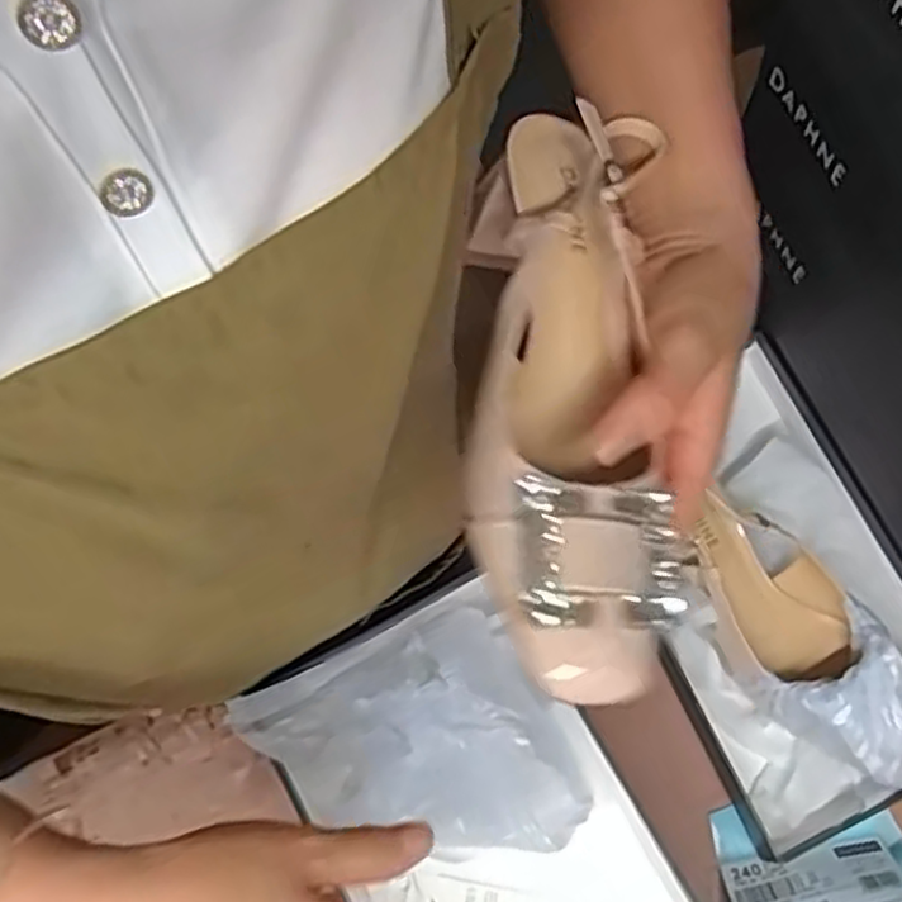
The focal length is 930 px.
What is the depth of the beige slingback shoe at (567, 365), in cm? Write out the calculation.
Opposite edges: (513, 127), (632, 702)
True size across the view: about 22.0 cm
Size in the image = sqrt((632 - 513)^2 + (702 - 127)^2) = 587 px
Depth = focal length * true size / size in the image = 930 * 22.0 / 587 = 34.9 cm
